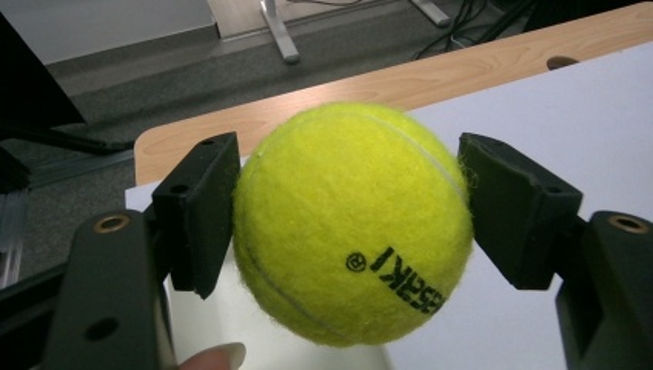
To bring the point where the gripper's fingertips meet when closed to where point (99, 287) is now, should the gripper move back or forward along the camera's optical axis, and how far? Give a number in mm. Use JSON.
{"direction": "back", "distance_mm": 57}

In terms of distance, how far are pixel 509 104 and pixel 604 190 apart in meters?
0.129

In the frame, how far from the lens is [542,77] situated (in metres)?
0.402

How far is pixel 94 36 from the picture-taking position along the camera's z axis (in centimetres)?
146.4

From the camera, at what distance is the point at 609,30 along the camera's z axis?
1.615 ft

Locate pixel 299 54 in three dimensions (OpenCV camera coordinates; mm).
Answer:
(-121, -583, 1493)

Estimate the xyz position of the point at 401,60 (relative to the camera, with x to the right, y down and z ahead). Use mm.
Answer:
(338, -563, 1512)

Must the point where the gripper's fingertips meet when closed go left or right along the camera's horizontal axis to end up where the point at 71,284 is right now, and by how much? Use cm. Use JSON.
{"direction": "left", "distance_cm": 4.4}

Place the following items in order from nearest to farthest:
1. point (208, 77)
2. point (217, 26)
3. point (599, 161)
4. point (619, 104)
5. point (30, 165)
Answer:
point (599, 161) < point (619, 104) < point (30, 165) < point (208, 77) < point (217, 26)

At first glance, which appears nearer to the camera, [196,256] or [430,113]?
[196,256]

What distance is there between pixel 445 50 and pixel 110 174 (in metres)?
1.481

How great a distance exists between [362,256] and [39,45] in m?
1.935

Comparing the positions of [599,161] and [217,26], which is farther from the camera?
[217,26]

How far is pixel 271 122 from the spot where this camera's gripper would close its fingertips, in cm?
30.5

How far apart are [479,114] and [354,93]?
0.149m

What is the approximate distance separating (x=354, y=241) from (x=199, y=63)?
165.1 centimetres

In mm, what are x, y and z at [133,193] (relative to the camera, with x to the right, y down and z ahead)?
(-183, 8, 315)

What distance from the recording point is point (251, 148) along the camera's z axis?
374 mm

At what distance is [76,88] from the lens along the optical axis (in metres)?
1.426

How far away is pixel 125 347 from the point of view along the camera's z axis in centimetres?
4.2

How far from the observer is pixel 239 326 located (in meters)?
0.246

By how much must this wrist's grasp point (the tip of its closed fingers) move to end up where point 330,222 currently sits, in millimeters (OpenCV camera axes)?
(-4, 12, -42)

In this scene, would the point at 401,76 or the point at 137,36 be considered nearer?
the point at 401,76

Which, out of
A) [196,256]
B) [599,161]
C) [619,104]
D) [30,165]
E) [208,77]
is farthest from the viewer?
[208,77]

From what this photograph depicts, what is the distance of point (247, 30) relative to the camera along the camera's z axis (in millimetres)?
1657

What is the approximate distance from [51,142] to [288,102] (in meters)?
1.092

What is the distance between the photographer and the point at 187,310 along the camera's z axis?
24.7 centimetres
